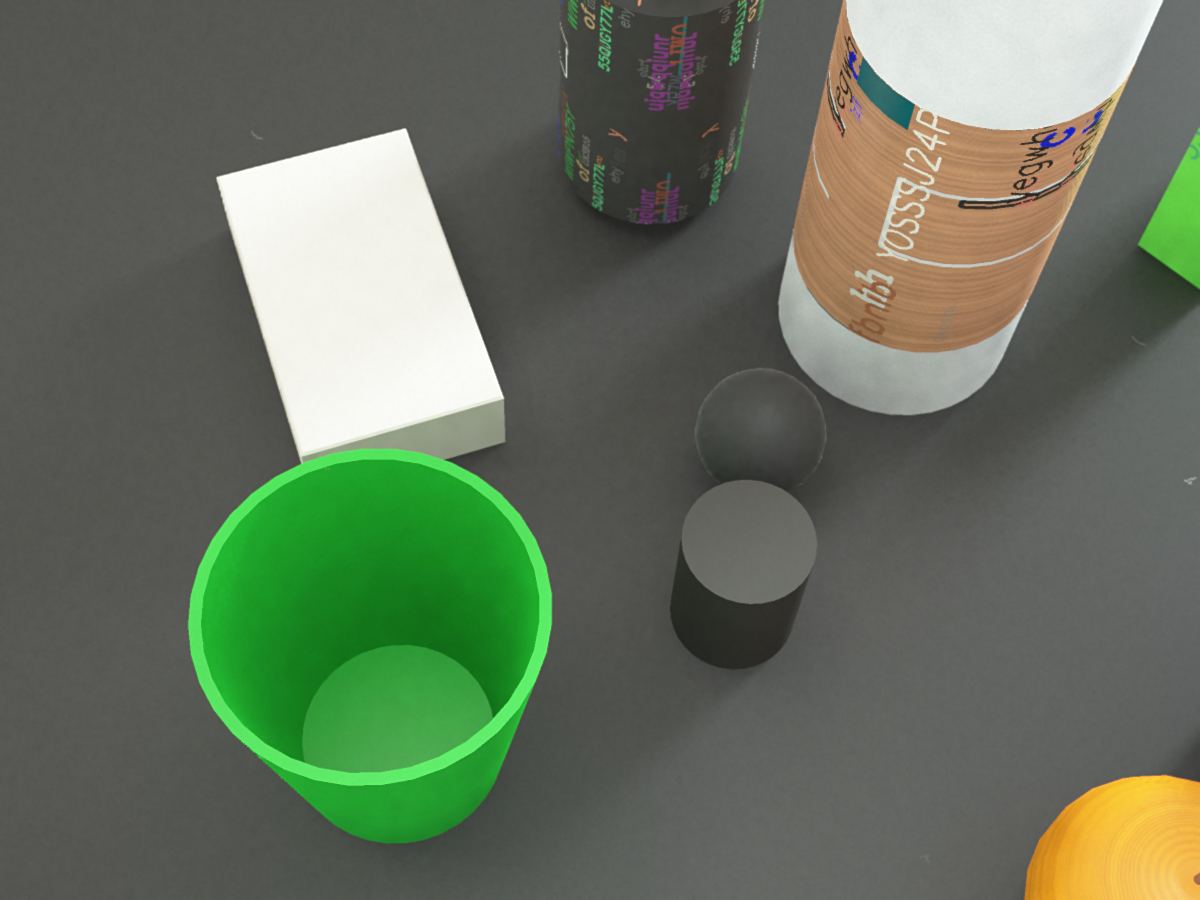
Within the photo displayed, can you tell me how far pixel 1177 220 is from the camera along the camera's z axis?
0.598 m

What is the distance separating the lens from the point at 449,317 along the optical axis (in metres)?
0.565

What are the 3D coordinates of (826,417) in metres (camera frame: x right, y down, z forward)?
(0.072, -0.010, 0.587)

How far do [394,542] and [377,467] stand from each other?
0.036 meters

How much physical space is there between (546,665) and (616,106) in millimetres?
171

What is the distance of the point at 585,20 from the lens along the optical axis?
537 millimetres

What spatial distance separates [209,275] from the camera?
1.984 feet

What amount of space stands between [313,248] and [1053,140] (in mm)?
233

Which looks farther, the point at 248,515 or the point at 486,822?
the point at 486,822

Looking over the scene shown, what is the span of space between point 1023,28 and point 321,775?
9.30 inches

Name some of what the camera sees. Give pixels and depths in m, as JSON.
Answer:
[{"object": "cup", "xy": [374, 636], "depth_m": 0.538}, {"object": "cylinder", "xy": [741, 573], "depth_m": 0.506}]

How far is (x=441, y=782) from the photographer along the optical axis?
1.460ft

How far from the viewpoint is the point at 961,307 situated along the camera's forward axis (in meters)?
0.531

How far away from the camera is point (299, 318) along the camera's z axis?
0.564m

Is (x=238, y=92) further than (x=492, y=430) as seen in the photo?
Yes

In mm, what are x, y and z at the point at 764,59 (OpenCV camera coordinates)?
(58, -138, 652)

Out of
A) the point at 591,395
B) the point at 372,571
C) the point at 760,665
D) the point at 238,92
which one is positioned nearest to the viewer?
the point at 372,571

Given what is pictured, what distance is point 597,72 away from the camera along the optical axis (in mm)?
552
